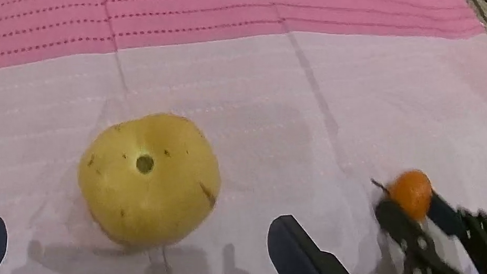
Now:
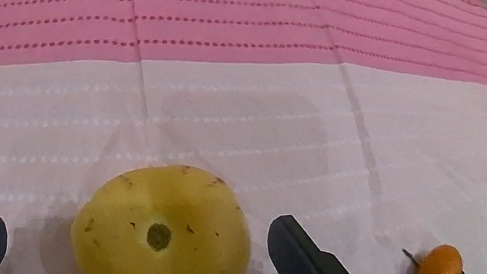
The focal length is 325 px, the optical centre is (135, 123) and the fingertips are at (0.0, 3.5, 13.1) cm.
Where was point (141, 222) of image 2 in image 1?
[131, 155]
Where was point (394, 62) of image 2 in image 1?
[343, 26]
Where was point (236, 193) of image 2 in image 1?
[206, 137]
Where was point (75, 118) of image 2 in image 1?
[71, 99]
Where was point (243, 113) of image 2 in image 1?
[206, 80]
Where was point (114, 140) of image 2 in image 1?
[104, 111]
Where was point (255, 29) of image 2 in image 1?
[211, 14]
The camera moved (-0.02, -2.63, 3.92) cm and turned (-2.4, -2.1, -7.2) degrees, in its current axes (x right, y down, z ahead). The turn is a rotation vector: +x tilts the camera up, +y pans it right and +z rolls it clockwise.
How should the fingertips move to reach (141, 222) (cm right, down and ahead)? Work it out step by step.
Same point in image 1: (131, 155)
Lens distortion: small
Without the rotation = (131, 155) rotated by (2.4, 2.1, 7.2) degrees = (140, 141)
Shift in y = 141 − 222 = -81 px
Pixels from centre = 141 − 123 = 18 px
Depth = (focal length × move down − pixels from centre × move ahead) / shift = (325 × (-2.63) − 18 × 3.92) / (-81) = (-854.75 − 70.56) / (-81) = -925.31 / (-81) = 11.4 cm
Right of the camera = (x − centre x) × depth / focal length = (141 − 135) × 11.4 / 325 = 0.2 cm
Down from the camera = (y − centre y) × depth / focal length = (222 − 123) × 11.4 / 325 = 3.5 cm
Offset = (right, down, depth) − fingertips = (0.2, 3.5, 11.4) − (0.0, 3.5, 13.1) = (0.2, 0.0, -1.7) cm
Between the fingers? yes
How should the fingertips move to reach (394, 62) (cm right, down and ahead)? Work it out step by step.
Same point in image 1: (343, 26)
Lens distortion: significant, but it mostly cancels in the depth
Without the rotation = (343, 26) rotated by (2.4, 2.1, 7.2) degrees = (375, 37)
Shift in y = 37 − 62 = -25 px
Pixels from centre = 37 − 123 = -86 px
Depth = (focal length × move down − pixels from centre × move ahead) / shift = (325 × (-2.63) − (-86) × 3.92) / (-25) = (-854.75 − (-337.12)) / (-25) = -517.63 / (-25) = 20.7 cm
Right of the camera ≈ 22.0 cm
Down from the camera ≈ -5.2 cm
Offset = (right, down, depth) − fingertips = (22.0, -5.2, 20.7) − (0.0, 3.5, 13.1) = (22.0, -8.7, 7.6) cm
Between the fingers? no
